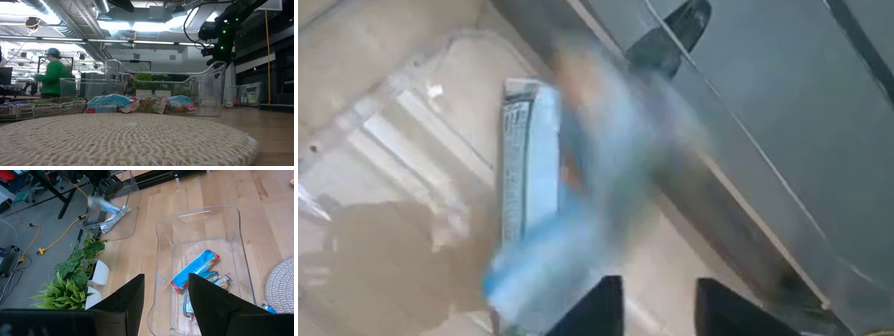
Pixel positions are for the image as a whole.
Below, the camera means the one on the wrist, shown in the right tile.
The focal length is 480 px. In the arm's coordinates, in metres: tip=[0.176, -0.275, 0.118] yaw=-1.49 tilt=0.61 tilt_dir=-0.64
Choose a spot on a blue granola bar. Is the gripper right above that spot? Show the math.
Blue granola bar: at (542, 262)
Going straight down, the gripper lands at: (533, 285)
Gap right in the picture: about 0.003 m
Gap up in the picture: about 0.010 m
Picture right, in the arm's axes = (cos(yaw), sin(yaw)) = (cos(-1.49), sin(-1.49)) = (0.081, -0.997)
Picture up, in the arm's axes = (-sin(yaw), cos(yaw)) = (0.997, 0.081)
Move = gap right * picture right + gap up * picture up = 0.003 * (0.081, -0.997) + 0.010 * (0.997, 0.081) = (0.010, -0.002) m
New position = tip + move = (0.176, -0.275) + (0.010, -0.002) = (0.186, -0.277) m
Length of the move = sqrt(0.010^2 + (-0.002)^2) = 0.010 m
Lined up (within 0.02 m)? 0.010 < 0.02, so yes
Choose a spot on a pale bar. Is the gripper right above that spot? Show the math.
Pale bar: at (519, 164)
Going straight down, the gripper lands at: (533, 285)
Gap right in the picture: about -0.008 m
Gap up in the picture: about 0.053 m
Picture right, in the arm's axes = (cos(yaw), sin(yaw)) = (cos(-1.49), sin(-1.49)) = (0.081, -0.997)
Picture up, in the arm's axes = (-sin(yaw), cos(yaw)) = (0.997, 0.081)
Move = gap right * picture right + gap up * picture up = -0.008 * (0.081, -0.997) + 0.053 * (0.997, 0.081) = (0.052, 0.012) m
New position = tip + move = (0.176, -0.275) + (0.052, 0.012) = (0.228, -0.263) m
Length of the move = sqrt(0.052^2 + 0.012^2) = 0.053 m
Lined up (within 0.02 m)? 0.053 >= 0.02, so no
